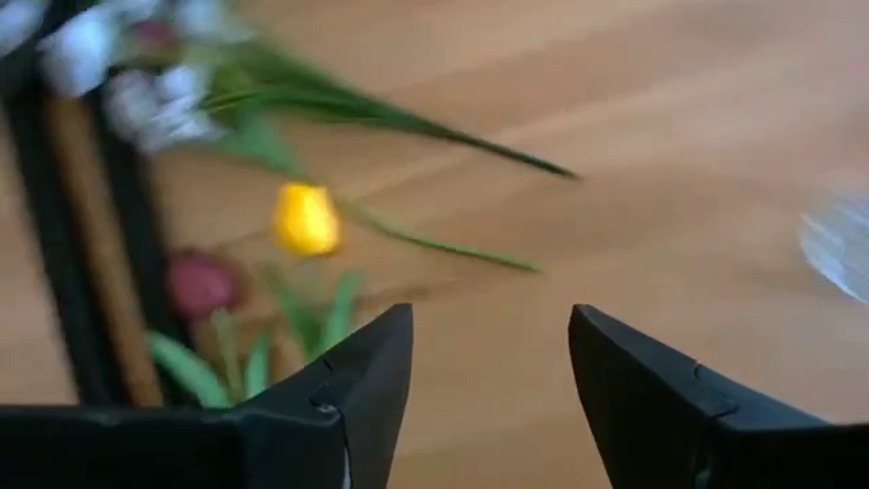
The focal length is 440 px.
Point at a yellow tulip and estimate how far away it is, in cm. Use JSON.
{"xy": [306, 216], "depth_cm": 29.2}
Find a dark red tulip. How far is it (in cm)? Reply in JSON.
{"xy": [204, 287], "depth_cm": 29.7}
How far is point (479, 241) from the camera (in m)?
0.30
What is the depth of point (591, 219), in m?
0.29
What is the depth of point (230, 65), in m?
0.30
